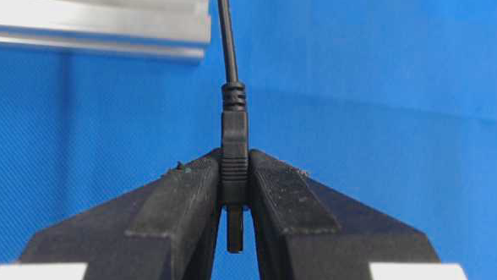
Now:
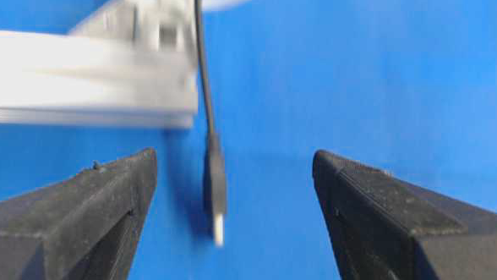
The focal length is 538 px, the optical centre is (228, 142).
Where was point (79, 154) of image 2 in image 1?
[77, 86]
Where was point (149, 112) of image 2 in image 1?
[155, 41]
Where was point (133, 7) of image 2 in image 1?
out of view
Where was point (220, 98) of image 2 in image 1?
[236, 26]
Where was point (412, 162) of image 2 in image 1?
[447, 105]
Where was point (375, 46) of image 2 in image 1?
out of view
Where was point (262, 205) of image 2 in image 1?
[279, 148]
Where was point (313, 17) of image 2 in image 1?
out of view
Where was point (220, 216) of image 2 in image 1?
hidden
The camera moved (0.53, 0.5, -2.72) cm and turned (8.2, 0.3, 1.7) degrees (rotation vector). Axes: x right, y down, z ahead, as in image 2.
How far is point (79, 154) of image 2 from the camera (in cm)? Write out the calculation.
Match in image 1: (77, 86)
Lens distortion: small
With the camera's turn undone = (77, 86) rotated by (-8.2, -0.3, -1.7) degrees = (74, 168)
Disparity in y = 168 − 154 = 14 px
Pixels from centre = 168 − 142 = 26 px
Depth = (focal length × move down − pixels from centre × move ahead) ÷ disparity = (538 × 0.5 − 26 × (-2.72)) ÷ 14 = (269 − (-70.72)) ÷ 14 = 339.72 ÷ 14 = 24.3 cm
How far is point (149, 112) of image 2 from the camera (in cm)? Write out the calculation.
Match in image 1: (155, 41)
Lens distortion: small
With the camera's turn undone = (155, 41) rotated by (-8.2, -0.3, -1.7) degrees = (152, 121)
Disparity in y = 121 − 112 = 9 px, too small to triangulate
Estimated depth ≈ 23.5 cm
